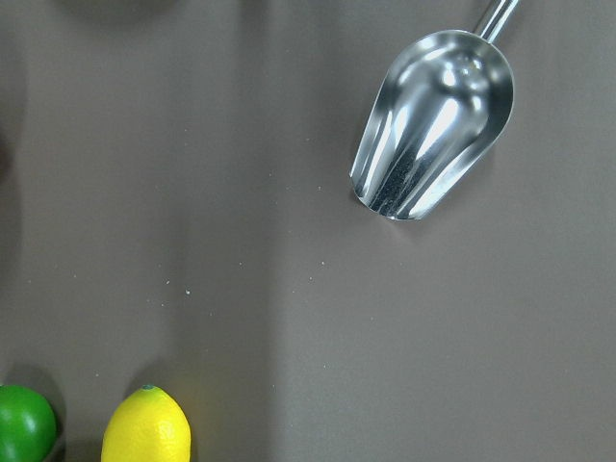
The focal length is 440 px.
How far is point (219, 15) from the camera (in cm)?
38.4
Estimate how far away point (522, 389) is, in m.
0.37
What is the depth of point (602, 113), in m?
0.37
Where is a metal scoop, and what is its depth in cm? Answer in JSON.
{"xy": [441, 110], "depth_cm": 34.9}
